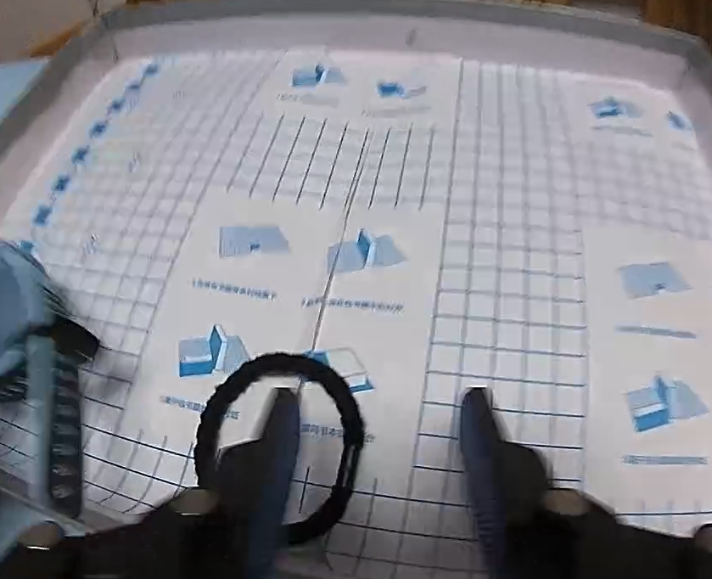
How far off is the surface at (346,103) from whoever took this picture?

Approximately 9.0 inches

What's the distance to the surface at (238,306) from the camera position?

Approximately 6.9 inches

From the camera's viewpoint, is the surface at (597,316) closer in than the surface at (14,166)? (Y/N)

Y

